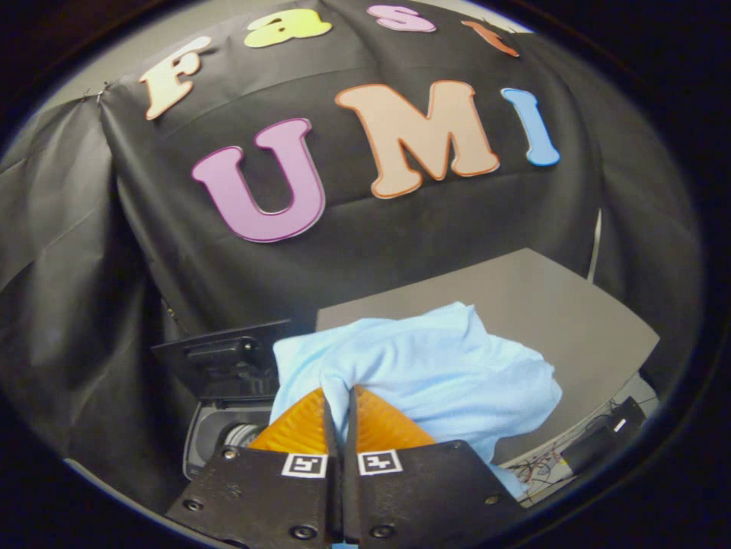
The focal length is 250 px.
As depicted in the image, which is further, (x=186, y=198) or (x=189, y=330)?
(x=189, y=330)

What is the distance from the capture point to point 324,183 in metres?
0.498

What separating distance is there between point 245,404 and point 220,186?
1.877ft

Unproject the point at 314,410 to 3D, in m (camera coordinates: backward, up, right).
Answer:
(-0.101, -0.075, -0.023)

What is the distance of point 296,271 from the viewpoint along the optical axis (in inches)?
23.61

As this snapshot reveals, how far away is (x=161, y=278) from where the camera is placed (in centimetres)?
51.4

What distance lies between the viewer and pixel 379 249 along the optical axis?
23.11 inches

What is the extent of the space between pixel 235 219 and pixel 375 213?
1.084 ft

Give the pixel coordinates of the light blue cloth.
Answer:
(429, 374)

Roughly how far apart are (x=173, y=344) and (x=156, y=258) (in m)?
0.318

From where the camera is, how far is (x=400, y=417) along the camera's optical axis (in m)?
0.097

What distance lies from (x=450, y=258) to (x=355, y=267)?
0.242 metres

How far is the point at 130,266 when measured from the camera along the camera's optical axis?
0.432m

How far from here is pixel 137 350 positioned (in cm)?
38.8

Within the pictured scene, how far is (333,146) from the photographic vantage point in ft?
1.495

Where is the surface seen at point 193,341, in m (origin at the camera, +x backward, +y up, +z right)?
(-0.348, -0.134, -0.300)

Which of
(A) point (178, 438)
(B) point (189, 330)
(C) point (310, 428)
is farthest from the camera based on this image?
(B) point (189, 330)

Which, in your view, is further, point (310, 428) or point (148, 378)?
point (148, 378)
